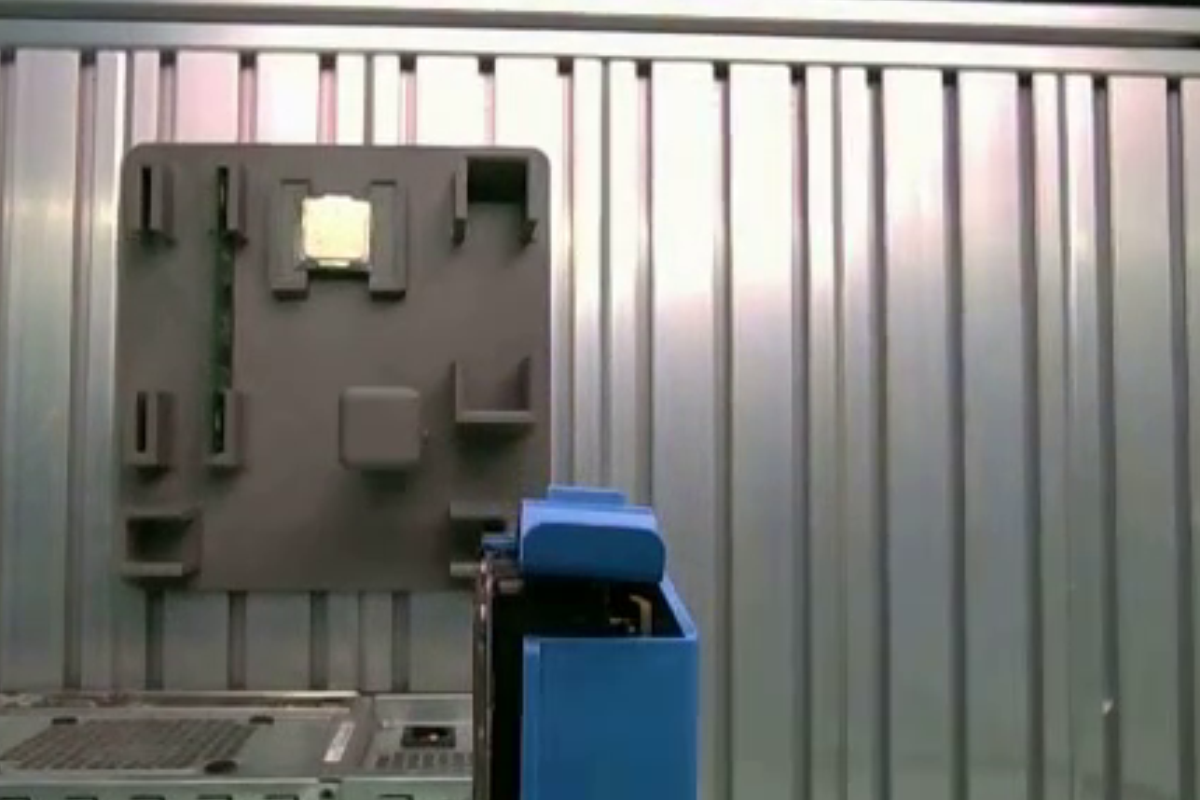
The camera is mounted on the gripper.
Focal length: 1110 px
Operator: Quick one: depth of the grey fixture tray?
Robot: approximately 0.536 meters
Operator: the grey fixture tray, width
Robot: approximately 0.208 meters
